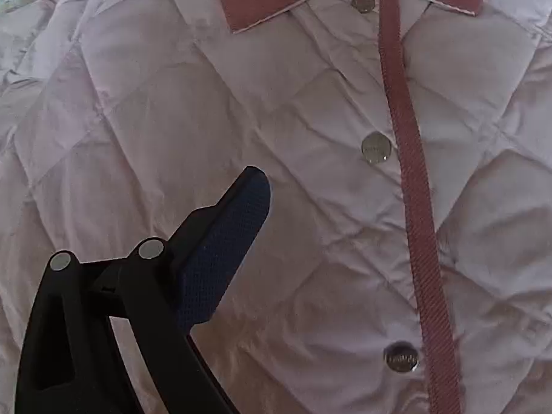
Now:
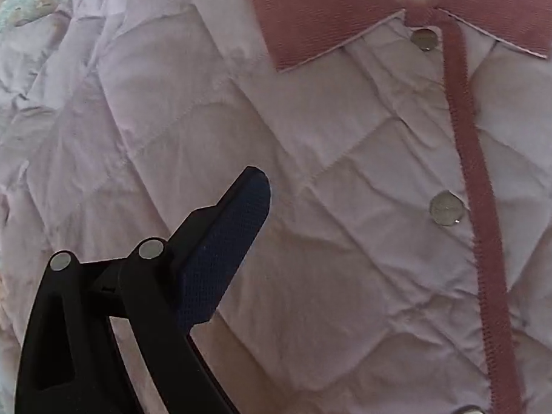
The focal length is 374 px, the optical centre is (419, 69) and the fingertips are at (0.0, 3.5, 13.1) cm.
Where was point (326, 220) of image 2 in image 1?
[269, 158]
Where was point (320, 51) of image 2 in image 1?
[269, 14]
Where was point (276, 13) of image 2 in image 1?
out of view
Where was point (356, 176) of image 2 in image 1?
[295, 118]
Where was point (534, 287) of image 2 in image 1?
[461, 224]
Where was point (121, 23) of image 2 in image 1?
[101, 3]
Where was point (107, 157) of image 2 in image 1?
[86, 116]
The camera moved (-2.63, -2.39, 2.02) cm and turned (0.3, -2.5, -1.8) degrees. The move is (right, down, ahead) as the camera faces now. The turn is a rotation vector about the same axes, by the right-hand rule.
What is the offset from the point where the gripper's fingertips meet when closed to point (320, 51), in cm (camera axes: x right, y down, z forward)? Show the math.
Match in image 1: (269, 14)
Lens distortion: too large to triangulate
Estimated depth ≈ 18.9 cm
Right of the camera = (x - centre x) * depth / focal length = (320 - 419) * 18.9 / 374 = -5.0 cm
Down from the camera = (y - centre y) * depth / focal length = (51 - 69) * 18.9 / 374 = -0.9 cm
From the fingertips = (right, down, depth) - fingertips = (-5.0, -0.9, 18.9) - (0.0, 3.5, 13.1) = (-5.0, -4.4, 5.8) cm
Between the fingers? no
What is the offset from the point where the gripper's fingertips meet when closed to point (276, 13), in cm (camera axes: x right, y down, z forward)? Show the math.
Match in image 1: out of view, so can't triangulate
Estimated depth ≈ 19.6 cm
Right of the camera ≈ -8.0 cm
Down from the camera ≈ -3.1 cm
From the fingertips = (right, down, depth) - fingertips = (-8.0, -3.1, 19.6) - (0.0, 3.5, 13.1) = (-8.0, -6.6, 6.5) cm
Between the fingers? no
